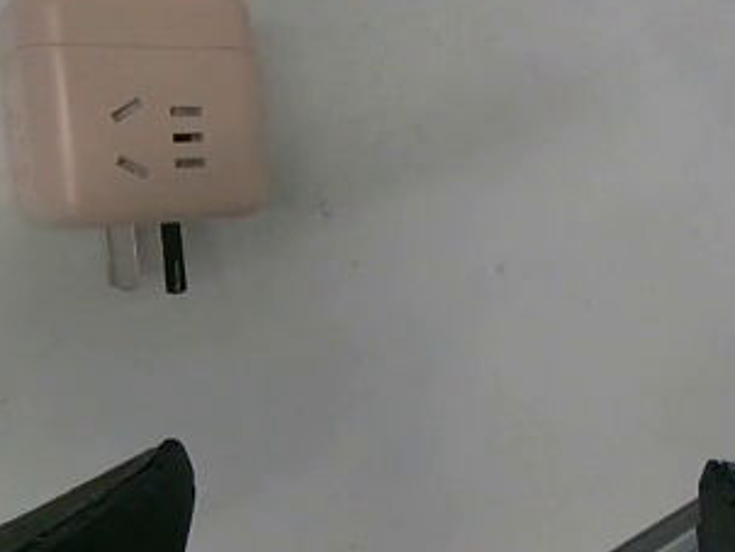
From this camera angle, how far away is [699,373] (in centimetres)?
41.2

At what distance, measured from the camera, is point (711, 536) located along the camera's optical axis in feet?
0.438

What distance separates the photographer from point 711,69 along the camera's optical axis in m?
0.402

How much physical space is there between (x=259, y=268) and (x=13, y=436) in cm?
9.0

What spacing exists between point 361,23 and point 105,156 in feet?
0.396

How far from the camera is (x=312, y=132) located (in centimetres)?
32.5

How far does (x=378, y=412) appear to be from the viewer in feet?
1.123

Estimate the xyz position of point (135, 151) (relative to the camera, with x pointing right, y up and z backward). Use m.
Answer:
(-0.056, 0.030, -0.245)

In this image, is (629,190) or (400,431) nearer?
(400,431)

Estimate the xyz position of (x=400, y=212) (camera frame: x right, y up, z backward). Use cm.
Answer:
(1.2, 2.2, -34.1)

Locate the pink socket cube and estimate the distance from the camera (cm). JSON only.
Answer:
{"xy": [137, 103], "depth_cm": 24.5}

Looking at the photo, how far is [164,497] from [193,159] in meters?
0.128

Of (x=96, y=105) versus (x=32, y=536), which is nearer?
(x=32, y=536)

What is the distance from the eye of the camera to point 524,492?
374 millimetres

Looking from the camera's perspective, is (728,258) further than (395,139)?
Yes

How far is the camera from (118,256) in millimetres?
270

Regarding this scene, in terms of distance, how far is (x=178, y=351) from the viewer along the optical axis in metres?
0.310

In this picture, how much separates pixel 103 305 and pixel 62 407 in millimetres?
33
